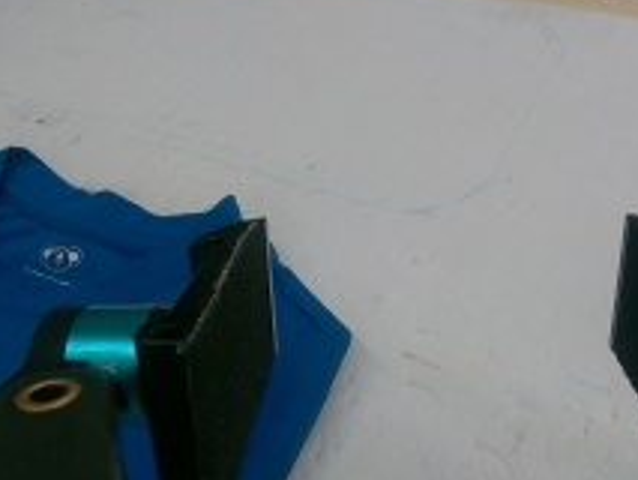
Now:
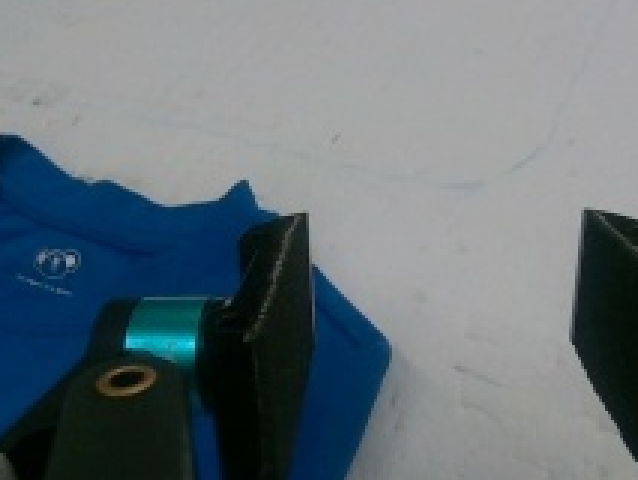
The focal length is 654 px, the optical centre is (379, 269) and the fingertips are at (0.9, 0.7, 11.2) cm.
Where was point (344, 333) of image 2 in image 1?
[312, 324]
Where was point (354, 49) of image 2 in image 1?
[330, 92]
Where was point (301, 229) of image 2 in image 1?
[257, 235]
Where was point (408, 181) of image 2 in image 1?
[372, 205]
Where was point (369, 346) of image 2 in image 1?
[332, 334]
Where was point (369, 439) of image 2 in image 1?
[329, 408]
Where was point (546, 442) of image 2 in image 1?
[475, 413]
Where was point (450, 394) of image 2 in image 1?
[399, 375]
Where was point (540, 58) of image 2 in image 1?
[489, 109]
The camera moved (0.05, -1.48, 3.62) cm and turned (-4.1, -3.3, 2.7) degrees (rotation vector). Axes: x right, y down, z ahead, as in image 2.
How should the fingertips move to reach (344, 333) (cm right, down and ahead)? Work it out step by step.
Match in image 1: (312, 324)
Lens distortion: small
Corrected for the turn = (312, 324) rotated by (4.1, 3.3, -2.7) degrees = (352, 279)
Disparity in y = 279 - 333 = -54 px
Pixels from centre = 279 - 269 = 10 px
Depth = (focal length * move down - pixels from centre * move ahead) / disparity = (654 * (-1.48) - 10 * 3.62) / (-54) = (-967.92 - 36.2) / (-54) = -1004.12 / (-54) = 18.6 cm
Right of the camera = (x - centre x) * depth / focal length = (344 - 379) * 18.6 / 654 = -1.0 cm
Down from the camera = (y - centre y) * depth / focal length = (333 - 269) * 18.6 / 654 = 1.8 cm
From the fingertips = (right, down, depth) - fingertips = (-1.0, 1.8, 18.6) - (0.9, 0.7, 11.2) = (-1.9, 1.1, 7.4) cm
Between the fingers? no
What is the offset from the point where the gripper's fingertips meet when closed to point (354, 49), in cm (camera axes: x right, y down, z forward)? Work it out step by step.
Match in image 1: (330, 92)
Lens distortion: small
Corrected for the turn = (330, 92) rotated by (4.1, 3.3, -2.7) degrees = (358, 43)
Disparity in y = 43 - 49 = -6 px, too small to triangulate
Depth by eye ~ 29.0 cm
Right of the camera = (x - centre x) * depth / focal length = (354 - 379) * 29.0 / 654 = -1.1 cm
Down from the camera = (y - centre y) * depth / focal length = (49 - 269) * 29.0 / 654 = -9.8 cm
From the fingertips = (right, down, depth) - fingertips = (-1.1, -9.8, 29.0) - (0.9, 0.7, 11.2) = (-2.0, -10.5, 17.8) cm
Between the fingers? no
